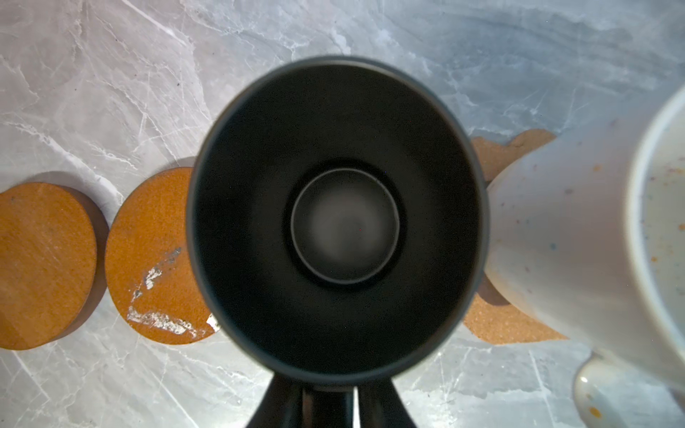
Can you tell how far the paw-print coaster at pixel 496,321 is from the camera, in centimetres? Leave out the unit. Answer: 14.6
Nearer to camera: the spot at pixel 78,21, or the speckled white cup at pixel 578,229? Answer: speckled white cup at pixel 578,229
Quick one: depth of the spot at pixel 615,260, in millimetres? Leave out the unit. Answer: 61
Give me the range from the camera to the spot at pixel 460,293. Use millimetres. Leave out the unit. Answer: 60
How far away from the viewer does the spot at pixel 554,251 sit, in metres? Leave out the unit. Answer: 0.079
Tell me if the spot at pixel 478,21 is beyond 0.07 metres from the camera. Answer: yes
